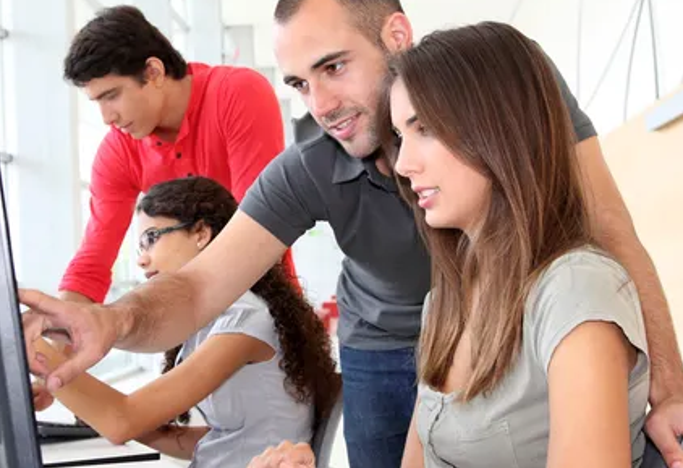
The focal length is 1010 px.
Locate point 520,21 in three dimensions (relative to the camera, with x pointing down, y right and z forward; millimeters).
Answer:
(-2376, 2001, 11313)

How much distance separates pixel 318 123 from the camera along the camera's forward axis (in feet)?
5.80

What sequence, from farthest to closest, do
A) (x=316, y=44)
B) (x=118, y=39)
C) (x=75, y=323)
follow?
(x=118, y=39) > (x=316, y=44) > (x=75, y=323)

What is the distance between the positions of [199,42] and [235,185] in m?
7.67

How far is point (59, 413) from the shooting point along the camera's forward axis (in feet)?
6.01

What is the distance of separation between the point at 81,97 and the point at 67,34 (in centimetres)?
137

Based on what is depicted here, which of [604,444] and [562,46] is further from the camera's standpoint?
[562,46]

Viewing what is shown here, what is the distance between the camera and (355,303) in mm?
2007

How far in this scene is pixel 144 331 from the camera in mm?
1462

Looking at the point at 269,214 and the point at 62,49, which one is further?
the point at 62,49

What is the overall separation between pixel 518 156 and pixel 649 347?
270 mm

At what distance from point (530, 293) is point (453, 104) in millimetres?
217

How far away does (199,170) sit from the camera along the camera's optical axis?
2.64m

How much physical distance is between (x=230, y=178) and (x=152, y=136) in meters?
0.24

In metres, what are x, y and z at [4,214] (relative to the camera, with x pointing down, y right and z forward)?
(-0.01, -0.23, 0.67)

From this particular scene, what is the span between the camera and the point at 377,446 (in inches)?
78.4

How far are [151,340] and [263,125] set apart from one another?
1.11m

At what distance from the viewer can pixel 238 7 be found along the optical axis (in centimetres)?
1084

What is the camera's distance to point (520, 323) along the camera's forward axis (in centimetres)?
101

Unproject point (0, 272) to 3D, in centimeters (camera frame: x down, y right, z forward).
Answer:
(3, -23, 67)

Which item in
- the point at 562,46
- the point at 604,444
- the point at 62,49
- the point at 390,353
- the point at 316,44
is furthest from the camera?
the point at 562,46

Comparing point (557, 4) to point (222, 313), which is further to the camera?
point (557, 4)

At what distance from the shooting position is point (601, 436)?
2.82 ft
